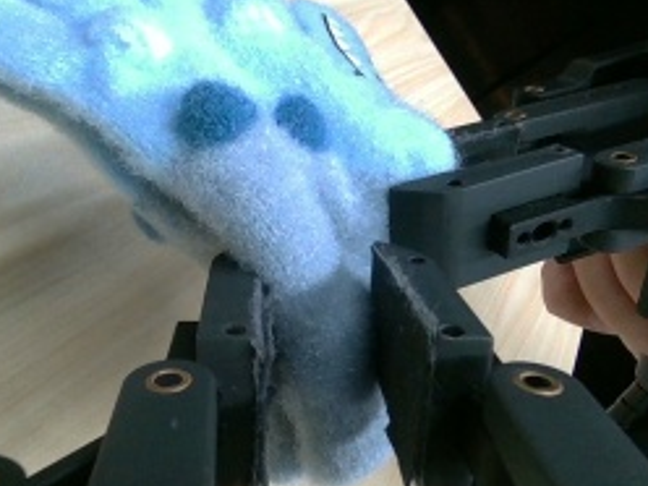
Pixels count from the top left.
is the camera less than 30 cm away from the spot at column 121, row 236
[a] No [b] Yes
[b]
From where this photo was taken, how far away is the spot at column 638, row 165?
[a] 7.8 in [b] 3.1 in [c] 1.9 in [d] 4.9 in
[d]
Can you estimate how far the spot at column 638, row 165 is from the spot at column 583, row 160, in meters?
0.010 m.
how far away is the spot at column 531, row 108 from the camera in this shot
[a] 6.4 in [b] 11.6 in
[a]
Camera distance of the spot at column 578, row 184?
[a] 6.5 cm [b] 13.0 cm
[b]
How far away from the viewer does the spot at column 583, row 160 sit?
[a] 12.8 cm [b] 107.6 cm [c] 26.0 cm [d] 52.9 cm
[a]
